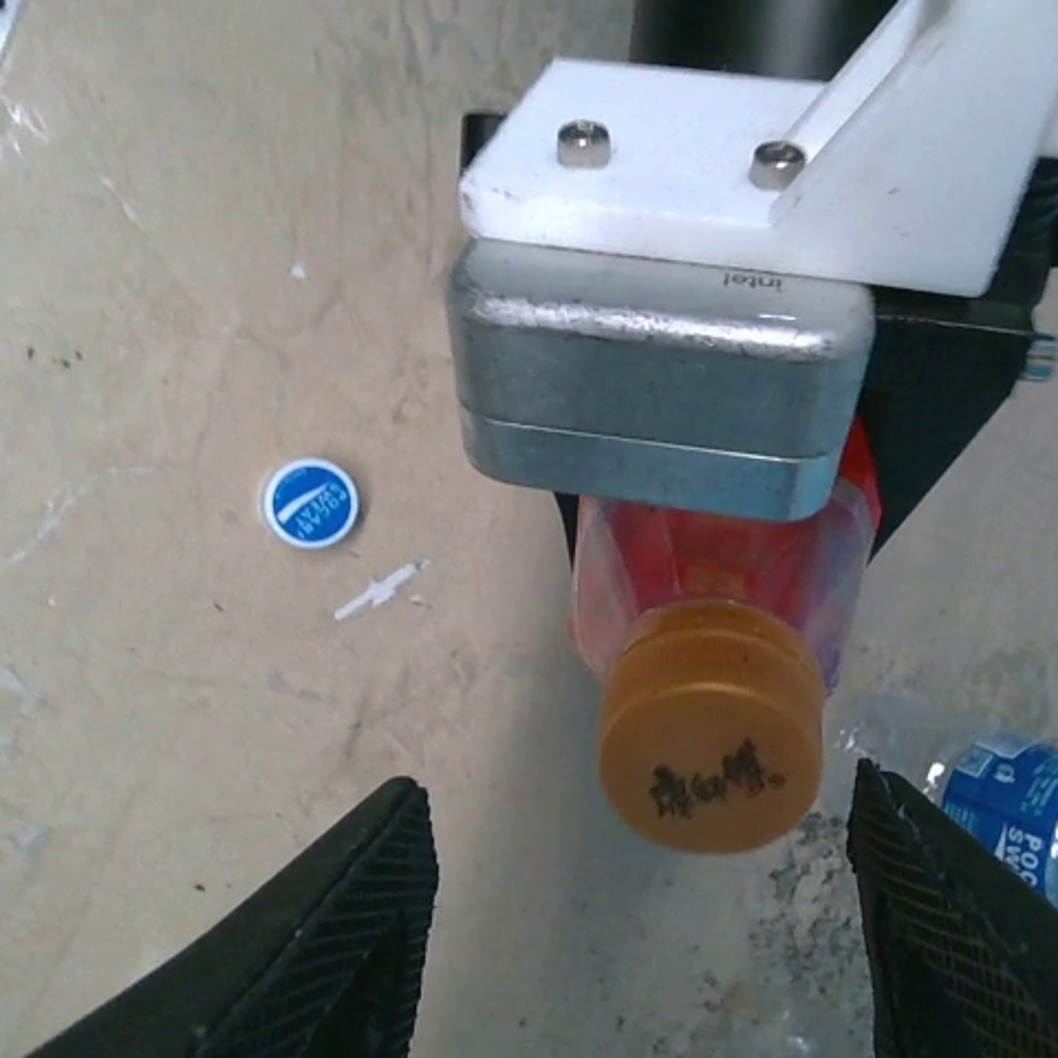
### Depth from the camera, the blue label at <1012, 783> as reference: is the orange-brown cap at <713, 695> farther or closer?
Closer.

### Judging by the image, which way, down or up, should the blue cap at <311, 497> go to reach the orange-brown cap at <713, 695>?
Down.

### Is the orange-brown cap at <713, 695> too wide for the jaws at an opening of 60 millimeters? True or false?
False.

